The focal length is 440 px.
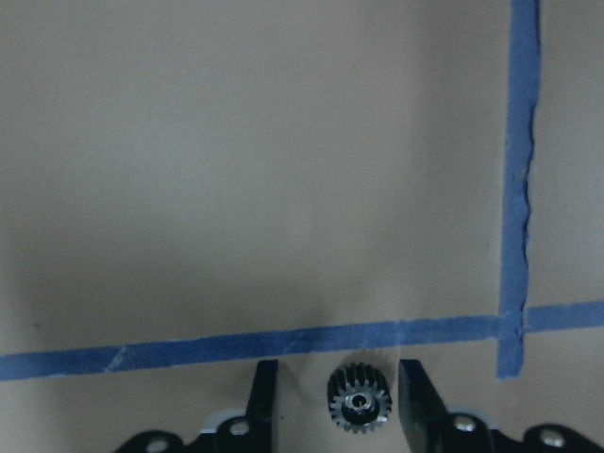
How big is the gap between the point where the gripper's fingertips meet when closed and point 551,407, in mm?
82

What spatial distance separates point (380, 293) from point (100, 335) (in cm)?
9.8

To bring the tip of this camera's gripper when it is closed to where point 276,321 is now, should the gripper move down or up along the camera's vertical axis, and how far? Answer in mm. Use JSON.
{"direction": "up", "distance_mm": 25}

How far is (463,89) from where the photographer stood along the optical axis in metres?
0.14

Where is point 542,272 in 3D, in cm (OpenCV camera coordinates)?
(8.2, 1.5, 15.1)

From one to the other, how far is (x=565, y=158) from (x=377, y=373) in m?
0.09

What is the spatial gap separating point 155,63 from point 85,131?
1.20 inches

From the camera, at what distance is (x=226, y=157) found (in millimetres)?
138

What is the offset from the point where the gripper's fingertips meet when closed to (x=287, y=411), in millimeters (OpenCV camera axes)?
(-19, 10, 1)

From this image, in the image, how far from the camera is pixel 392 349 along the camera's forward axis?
0.16m

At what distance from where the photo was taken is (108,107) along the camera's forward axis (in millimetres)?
134

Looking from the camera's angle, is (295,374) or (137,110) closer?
(137,110)

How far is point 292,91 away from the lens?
13.4 centimetres

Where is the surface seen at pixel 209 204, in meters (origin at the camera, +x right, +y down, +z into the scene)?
(-0.031, -0.008, 0.142)

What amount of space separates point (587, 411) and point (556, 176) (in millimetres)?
94

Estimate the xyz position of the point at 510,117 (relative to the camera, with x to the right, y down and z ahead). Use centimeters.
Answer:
(6.5, -3.5, 13.8)

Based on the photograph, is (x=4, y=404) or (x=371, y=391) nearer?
(x=371, y=391)

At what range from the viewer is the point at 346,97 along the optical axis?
135mm

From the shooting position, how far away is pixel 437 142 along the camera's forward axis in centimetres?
13.9

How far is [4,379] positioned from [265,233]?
0.355 feet

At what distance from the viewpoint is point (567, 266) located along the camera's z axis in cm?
15.1

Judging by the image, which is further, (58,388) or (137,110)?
(58,388)

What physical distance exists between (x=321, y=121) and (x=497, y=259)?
0.08 m

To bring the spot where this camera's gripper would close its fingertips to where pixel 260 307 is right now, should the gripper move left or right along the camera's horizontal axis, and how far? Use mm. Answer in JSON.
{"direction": "left", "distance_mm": 28}

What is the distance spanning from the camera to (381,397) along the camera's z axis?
149mm
